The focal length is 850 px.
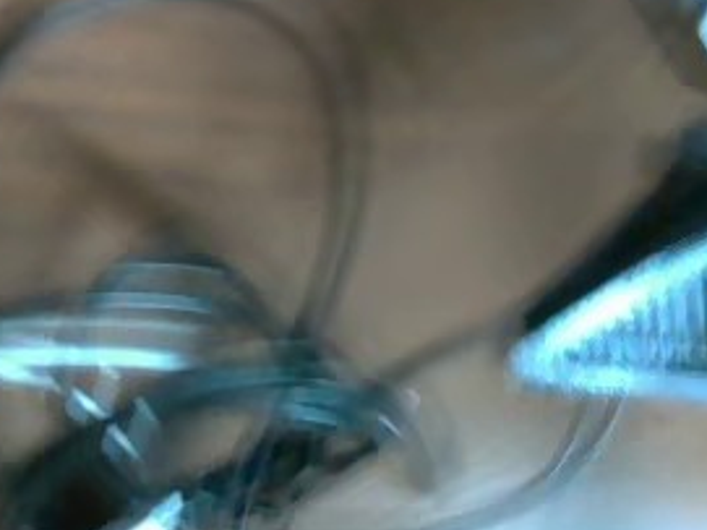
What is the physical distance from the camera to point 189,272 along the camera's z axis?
0.280 metres

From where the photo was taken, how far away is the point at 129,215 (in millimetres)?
263

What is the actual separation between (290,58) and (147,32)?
0.212ft

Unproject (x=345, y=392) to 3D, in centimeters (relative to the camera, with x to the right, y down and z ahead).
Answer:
(-0.4, 5.1, 33.7)

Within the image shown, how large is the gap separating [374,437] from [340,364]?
0.038 meters

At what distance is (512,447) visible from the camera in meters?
0.432

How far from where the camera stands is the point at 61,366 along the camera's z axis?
9.55 inches

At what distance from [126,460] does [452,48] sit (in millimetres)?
245

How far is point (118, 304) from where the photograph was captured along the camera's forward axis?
25.8 centimetres

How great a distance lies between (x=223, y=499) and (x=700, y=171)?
0.600 ft

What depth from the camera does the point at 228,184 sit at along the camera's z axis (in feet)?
0.967

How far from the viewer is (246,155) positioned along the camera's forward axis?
30.2 centimetres

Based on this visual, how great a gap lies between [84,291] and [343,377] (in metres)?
0.122

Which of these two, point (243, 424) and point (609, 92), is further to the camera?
point (609, 92)

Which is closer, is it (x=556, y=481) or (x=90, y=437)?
(x=90, y=437)

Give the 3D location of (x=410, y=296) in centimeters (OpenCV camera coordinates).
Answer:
(2.4, 1.4, 37.2)

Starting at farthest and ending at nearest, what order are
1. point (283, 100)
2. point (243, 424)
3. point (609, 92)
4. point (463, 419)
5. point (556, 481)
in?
point (609, 92) → point (556, 481) → point (463, 419) → point (283, 100) → point (243, 424)

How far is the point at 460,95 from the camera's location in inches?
15.94

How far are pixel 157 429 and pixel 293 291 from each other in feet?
0.252

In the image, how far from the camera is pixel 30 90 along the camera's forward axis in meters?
0.239

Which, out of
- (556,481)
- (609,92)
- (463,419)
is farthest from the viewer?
(609,92)

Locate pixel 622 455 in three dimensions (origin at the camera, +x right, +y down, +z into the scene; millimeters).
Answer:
(165, 118, 529)
